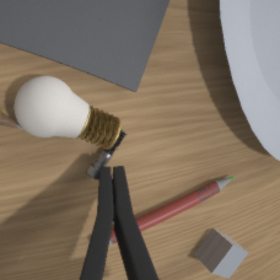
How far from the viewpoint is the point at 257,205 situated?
207mm

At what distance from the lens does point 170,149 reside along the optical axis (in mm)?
158

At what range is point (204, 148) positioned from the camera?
0.553 feet

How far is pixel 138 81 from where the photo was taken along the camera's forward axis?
136mm

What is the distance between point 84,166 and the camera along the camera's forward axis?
140 millimetres

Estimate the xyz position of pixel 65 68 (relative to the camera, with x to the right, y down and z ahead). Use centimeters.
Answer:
(-3.6, -3.6, 12.4)

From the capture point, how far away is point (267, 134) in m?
0.164

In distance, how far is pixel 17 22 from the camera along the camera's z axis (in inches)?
4.16

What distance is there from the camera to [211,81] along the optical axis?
0.524 feet

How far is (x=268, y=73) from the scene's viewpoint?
0.569 feet
